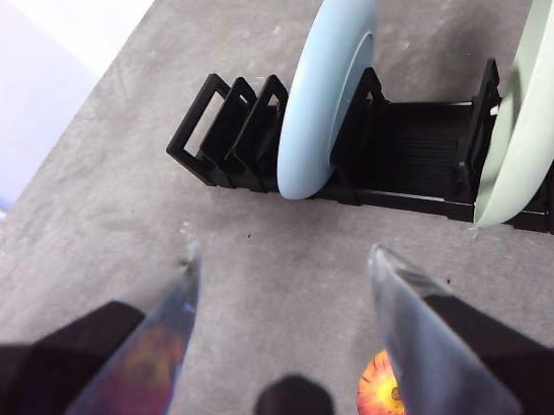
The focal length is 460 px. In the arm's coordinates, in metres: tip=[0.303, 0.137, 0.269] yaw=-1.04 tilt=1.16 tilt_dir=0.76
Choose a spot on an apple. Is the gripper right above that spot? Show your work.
Apple: pixel (381, 387)
Going straight down, the gripper lands: below the picture
Gap right in the picture ≈ -0.032 m
Gap up in the picture ≈ 0.023 m
Picture right, in the arm's axes = (cos(yaw), sin(yaw)) = (cos(-1.04), sin(-1.04)) = (0.506, -0.862)
Picture up, in the arm's axes = (-sin(yaw), cos(yaw)) = (0.862, 0.506)
Move = gap right · picture right + gap up · picture up = -0.032 · (0.506, -0.862) + 0.023 · (0.862, 0.506) = (0.004, 0.039) m
Goal = tip + move = (0.303, 0.137) + (0.004, 0.039) = (0.307, 0.176) m
Length of the move = √(0.004² + 0.039²) = 0.039 m
Lined up (within 0.02 m)? 0.039 ≥ 0.02, so no
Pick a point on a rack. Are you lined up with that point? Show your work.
Rack: pixel (411, 157)
Going straight down, the gripper lands: below the picture
Gap right in the picture ≈ 0.016 m
Gap up in the picture ≈ 0.235 m
Picture right, in the arm's axes = (cos(yaw), sin(yaw)) = (cos(-1.04), sin(-1.04)) = (0.506, -0.862)
Picture up, in the arm's axes = (-sin(yaw), cos(yaw)) = (0.862, 0.506)
Move = gap right · picture right + gap up · picture up = 0.016 · (0.506, -0.862) + 0.235 · (0.862, 0.506) = (0.211, 0.105) m
Goal = tip + move = (0.303, 0.137) + (0.211, 0.105) = (0.514, 0.242) m
Length of the move = √(0.211² + 0.105²) = 0.236 m
Lined up (within 0.02 m)? 0.236 ≥ 0.02, so no
